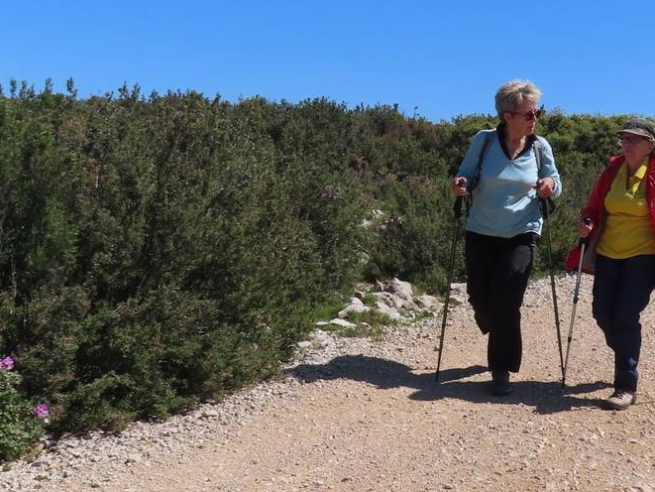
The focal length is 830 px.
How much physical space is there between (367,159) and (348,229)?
7.89 metres

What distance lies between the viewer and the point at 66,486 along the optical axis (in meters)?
4.86

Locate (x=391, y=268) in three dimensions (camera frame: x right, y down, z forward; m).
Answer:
(0.87, 0.30, 11.40)

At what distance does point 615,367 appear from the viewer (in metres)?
6.15

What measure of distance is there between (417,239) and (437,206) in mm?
1187

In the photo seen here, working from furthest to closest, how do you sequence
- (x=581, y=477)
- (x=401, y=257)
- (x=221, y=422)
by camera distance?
1. (x=401, y=257)
2. (x=221, y=422)
3. (x=581, y=477)

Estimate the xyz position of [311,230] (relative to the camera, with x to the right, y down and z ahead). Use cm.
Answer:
(-18, -18, 954)

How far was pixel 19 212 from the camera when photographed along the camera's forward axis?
20.3 ft

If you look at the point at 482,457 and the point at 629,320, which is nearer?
the point at 482,457

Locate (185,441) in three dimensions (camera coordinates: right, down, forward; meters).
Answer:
(-0.93, 1.28, 5.53)

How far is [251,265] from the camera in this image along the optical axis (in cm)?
665

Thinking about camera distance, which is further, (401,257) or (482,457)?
(401,257)

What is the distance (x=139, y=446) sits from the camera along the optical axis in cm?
543

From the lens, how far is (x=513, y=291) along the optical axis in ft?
20.4

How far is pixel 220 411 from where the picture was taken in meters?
6.03

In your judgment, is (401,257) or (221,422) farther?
(401,257)

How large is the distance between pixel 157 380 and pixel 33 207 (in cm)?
165

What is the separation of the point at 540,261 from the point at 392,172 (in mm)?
6002

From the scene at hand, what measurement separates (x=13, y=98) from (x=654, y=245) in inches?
275

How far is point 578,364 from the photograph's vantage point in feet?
23.6

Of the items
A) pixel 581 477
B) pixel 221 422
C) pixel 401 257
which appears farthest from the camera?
pixel 401 257

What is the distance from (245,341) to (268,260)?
71cm

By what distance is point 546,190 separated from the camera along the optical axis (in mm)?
6099
